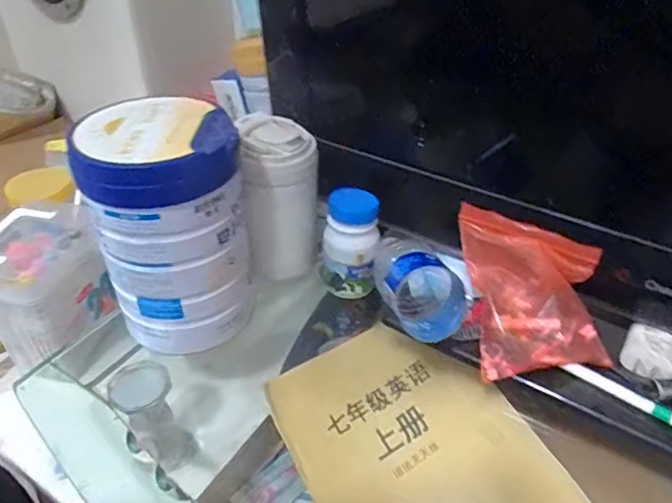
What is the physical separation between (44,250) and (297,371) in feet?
0.908

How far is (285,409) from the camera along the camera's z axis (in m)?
0.526

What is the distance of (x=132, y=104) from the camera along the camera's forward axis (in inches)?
17.51

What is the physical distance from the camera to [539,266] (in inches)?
17.81

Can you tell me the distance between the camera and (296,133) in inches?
20.02

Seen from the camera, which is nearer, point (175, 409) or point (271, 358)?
point (175, 409)

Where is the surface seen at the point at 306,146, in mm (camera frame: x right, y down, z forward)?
(-28, -99, 503)

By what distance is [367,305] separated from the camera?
63.2 cm

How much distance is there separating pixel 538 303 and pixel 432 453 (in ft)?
0.595

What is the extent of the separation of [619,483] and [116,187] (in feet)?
1.718

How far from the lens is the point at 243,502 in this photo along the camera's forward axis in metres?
0.546

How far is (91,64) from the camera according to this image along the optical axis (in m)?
0.870

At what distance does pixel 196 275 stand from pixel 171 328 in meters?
0.063

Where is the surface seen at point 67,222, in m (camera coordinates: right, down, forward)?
(-0.278, -0.030, 0.555)

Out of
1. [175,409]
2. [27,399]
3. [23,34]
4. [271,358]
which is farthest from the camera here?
[23,34]

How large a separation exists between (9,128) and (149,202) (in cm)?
52.8

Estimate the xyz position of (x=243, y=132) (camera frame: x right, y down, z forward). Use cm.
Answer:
(-8.6, -11.1, 49.9)

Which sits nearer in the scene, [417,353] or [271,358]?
[417,353]

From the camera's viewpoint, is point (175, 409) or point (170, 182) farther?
point (175, 409)

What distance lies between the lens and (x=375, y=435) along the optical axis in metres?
0.533

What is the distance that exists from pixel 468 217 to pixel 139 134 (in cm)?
28.4

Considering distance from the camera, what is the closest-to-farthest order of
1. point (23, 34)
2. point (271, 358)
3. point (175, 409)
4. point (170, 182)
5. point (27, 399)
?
point (170, 182) → point (27, 399) → point (175, 409) → point (271, 358) → point (23, 34)

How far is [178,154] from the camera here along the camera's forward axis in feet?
1.265
